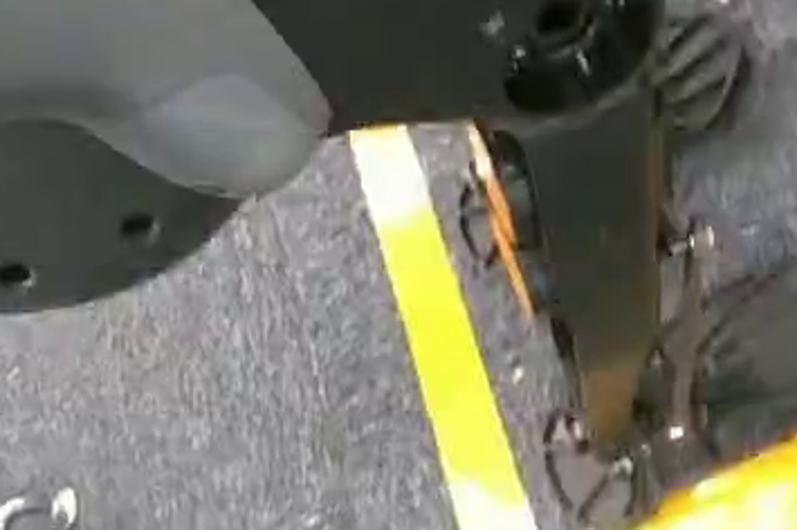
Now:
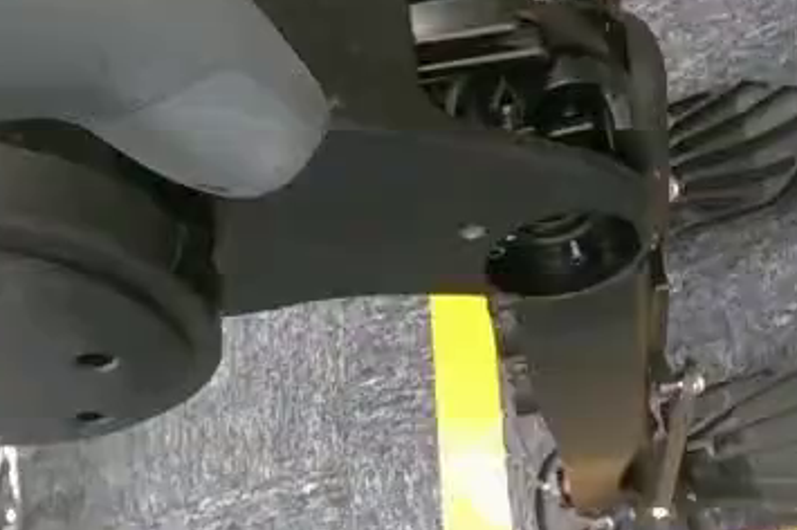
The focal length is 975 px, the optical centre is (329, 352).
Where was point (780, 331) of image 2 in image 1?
[750, 241]
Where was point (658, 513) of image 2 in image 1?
[676, 434]
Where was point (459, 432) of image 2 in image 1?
[451, 424]
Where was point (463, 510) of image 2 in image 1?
[473, 500]
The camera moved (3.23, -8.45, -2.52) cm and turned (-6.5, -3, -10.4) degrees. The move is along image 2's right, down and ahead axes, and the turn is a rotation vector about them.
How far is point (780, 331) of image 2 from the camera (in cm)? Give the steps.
Same point in image 1: (750, 241)
Lens distortion: small
Without the rotation = (750, 241) rotated by (6.5, 3, 10.4) degrees = (843, 210)
Parallax in y = 210 − 331 = -121 px
Pixels from centre = 210 − 352 = -142 px
Depth = (focal length × move down − pixels from centre × move ahead) / parallax = (975 × (-8.45) − (-142) × (-2.52)) / (-121) = (-8238.75 − 357.84) / (-121) = -8596.59 / (-121) = 71.0 cm
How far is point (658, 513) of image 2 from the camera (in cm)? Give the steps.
Same point in image 1: (676, 434)
Lens distortion: small
Without the rotation = (676, 434) rotated by (6.5, 3, 10.4) degrees = (721, 391)
Parallax in y = 391 − 513 = -122 px
Pixels from centre = 391 − 352 = 39 px
Depth = (focal length × move down − pixels from centre × move ahead) / parallax = (975 × (-8.45) − 39 × (-2.52)) / (-122) = (-8238.75 − (-98.28)) / (-122) = -8140.47 / (-122) = 66.7 cm
